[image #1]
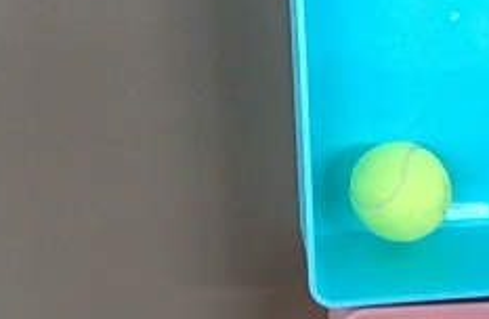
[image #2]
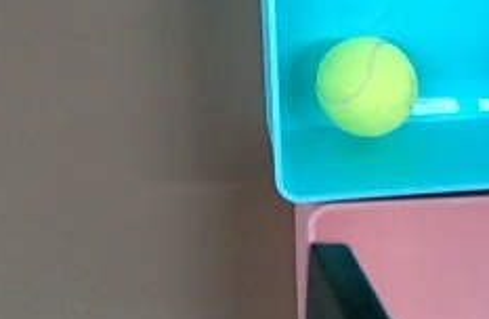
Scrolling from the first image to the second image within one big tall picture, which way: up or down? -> Down.
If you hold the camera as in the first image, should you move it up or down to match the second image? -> Down.
